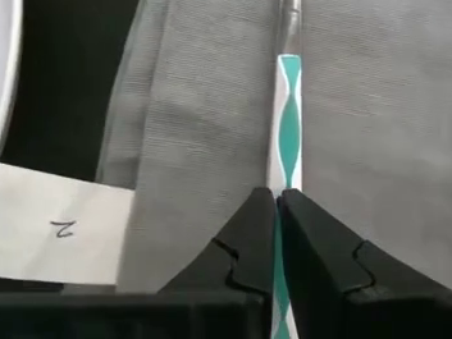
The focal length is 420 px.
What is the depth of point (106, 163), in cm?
11.9
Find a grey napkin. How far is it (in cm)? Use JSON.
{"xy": [429, 1], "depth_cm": 12.3}
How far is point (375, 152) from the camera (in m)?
0.12
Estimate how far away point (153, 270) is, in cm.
11.0
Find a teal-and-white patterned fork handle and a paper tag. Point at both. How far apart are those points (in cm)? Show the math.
Teal-and-white patterned fork handle: at (287, 120), depth ≈ 11.0 cm
Paper tag: at (45, 220), depth ≈ 9.6 cm
Offset in the image plane ≈ 6.2 cm
Depth offset = 11.0 - 9.6 = 1.4 cm
Total distance = √(offset in the image plane² + depth offset²) = √(6.2² + 1.4²) = 6.4 cm
